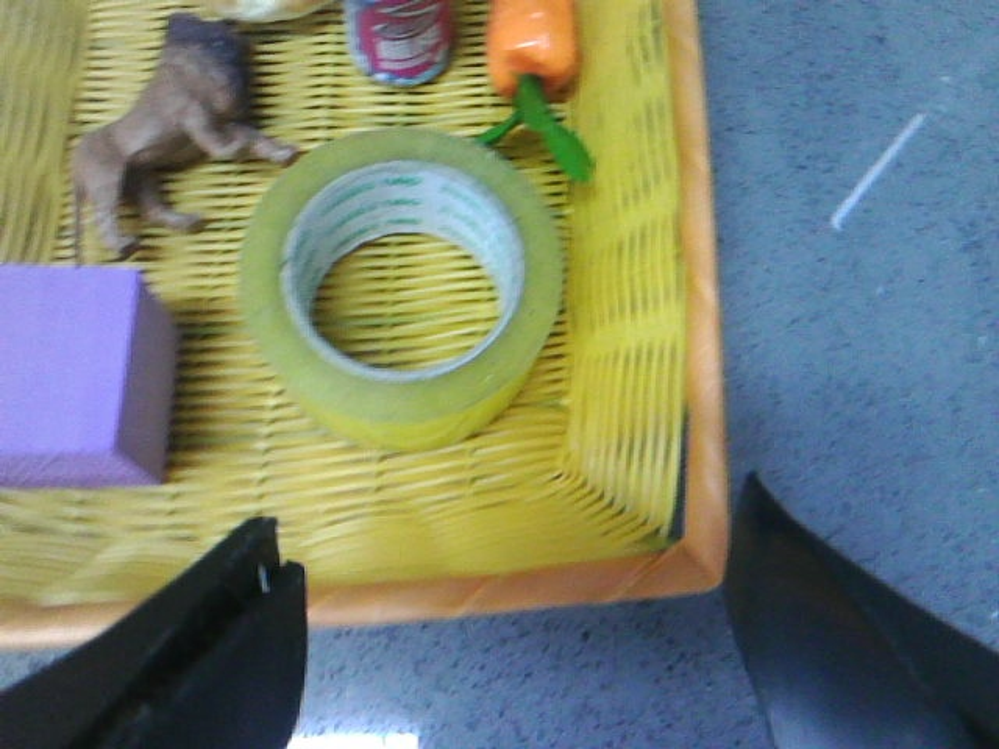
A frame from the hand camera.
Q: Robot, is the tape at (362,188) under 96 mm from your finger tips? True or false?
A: False.
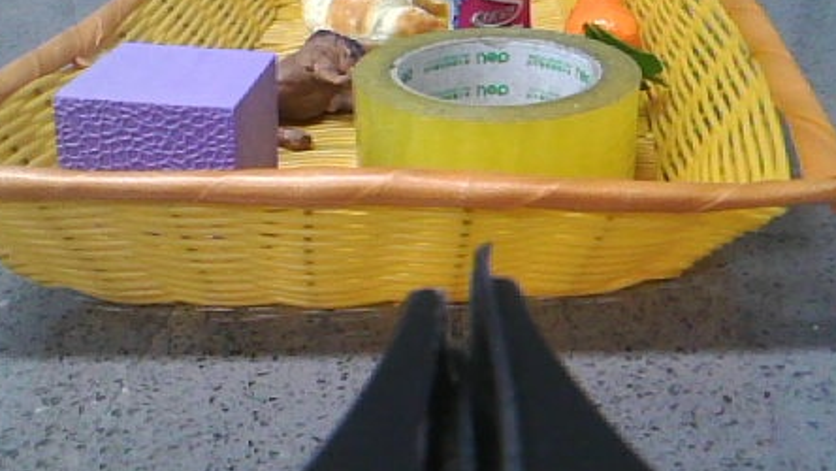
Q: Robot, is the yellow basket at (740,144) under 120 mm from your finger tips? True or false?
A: False.
